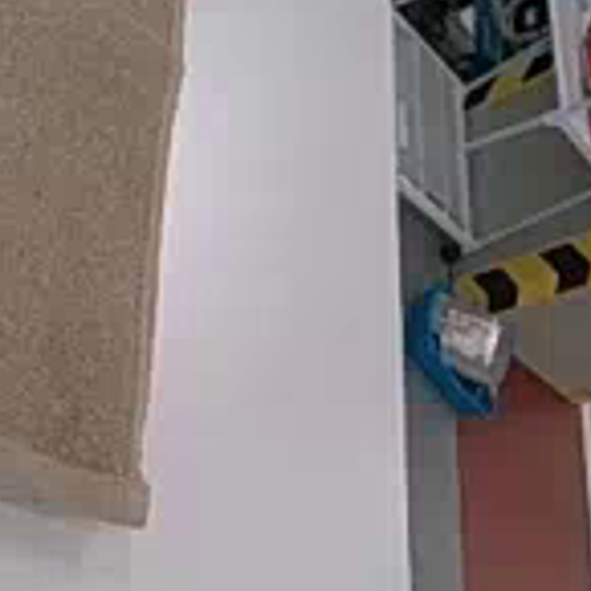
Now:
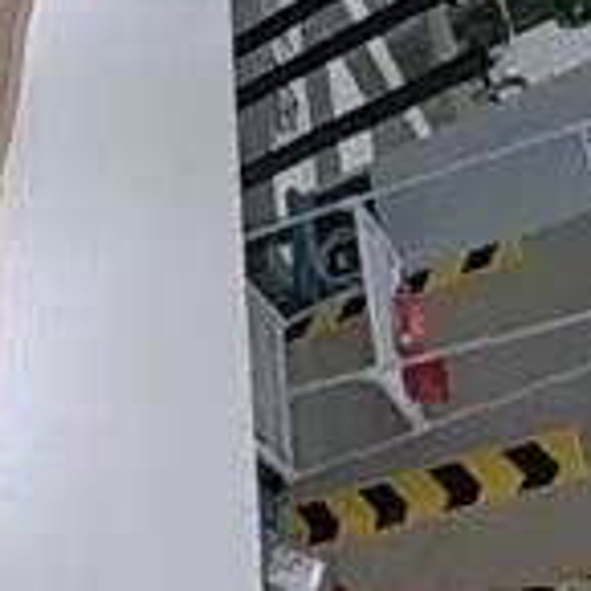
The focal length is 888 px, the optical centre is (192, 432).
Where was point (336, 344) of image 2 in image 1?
[519, 106]
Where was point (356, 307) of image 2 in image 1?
[543, 64]
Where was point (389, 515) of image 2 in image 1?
[571, 277]
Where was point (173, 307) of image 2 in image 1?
out of view
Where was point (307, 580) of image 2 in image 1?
[483, 343]
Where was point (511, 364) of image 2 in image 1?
out of view
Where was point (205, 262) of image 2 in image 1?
out of view
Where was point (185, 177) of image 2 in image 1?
out of view
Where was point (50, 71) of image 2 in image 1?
out of view
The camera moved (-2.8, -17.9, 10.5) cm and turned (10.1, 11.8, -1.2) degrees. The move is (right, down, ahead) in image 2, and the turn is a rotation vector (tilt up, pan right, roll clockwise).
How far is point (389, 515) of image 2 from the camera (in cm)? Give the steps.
In image 1: (571, 277)
Lens distortion: small
With the camera's turn undone = (571, 277) rotated by (-10.1, -11.8, 1.2) degrees = (367, 446)
Parallax in y = 446 - 515 = -69 px
Pixels from centre = 446 - 432 = 14 px
Depth = (focal length · move down - pixels from centre · move ahead) / parallax = (888 · (-17.9) - 14 · 10.5) / (-69) = (-15895.2 - 147) / (-69) = -16042.2 / (-69) = 232.5 cm
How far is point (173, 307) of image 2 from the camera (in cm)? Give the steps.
In image 1: out of view, so can't triangulate
Depth by eye ≈ 48.5 cm
